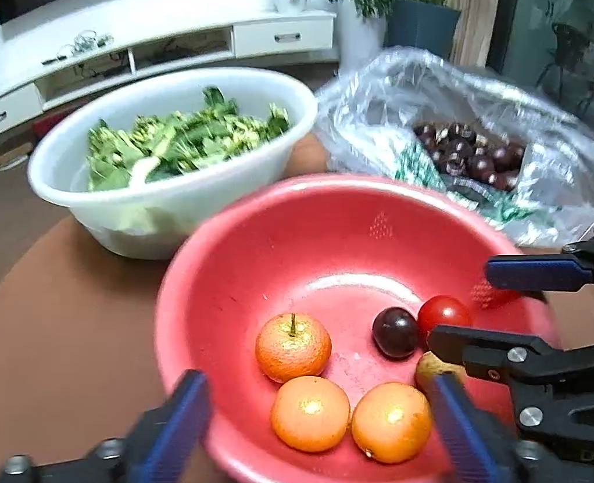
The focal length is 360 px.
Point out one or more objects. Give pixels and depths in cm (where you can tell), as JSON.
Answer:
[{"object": "red bowl", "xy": [307, 247], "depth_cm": 22.8}, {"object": "red tomato", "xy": [444, 315]}, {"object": "dark plum", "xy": [394, 333], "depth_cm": 18.2}]

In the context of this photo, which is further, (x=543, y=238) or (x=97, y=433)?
(x=543, y=238)

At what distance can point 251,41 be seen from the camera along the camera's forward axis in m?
1.550

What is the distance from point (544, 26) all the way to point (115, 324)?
2.954 meters

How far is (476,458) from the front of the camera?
0.065 meters

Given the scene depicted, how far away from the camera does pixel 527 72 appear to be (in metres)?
2.074

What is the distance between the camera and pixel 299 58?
1.967m

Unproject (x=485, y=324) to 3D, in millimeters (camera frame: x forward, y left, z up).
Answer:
(181, -107, -45)

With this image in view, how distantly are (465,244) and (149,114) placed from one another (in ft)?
1.035

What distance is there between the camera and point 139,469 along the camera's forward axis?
0.208 ft

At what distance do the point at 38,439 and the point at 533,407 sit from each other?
0.246 metres

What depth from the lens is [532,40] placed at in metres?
1.920

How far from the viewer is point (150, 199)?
6.96 inches

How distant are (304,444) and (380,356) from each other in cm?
7.6

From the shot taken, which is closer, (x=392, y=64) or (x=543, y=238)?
(x=543, y=238)

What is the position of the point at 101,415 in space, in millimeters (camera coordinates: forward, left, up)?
(166, 114, -95)

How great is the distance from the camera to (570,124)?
0.246 m

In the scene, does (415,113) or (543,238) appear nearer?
(543,238)
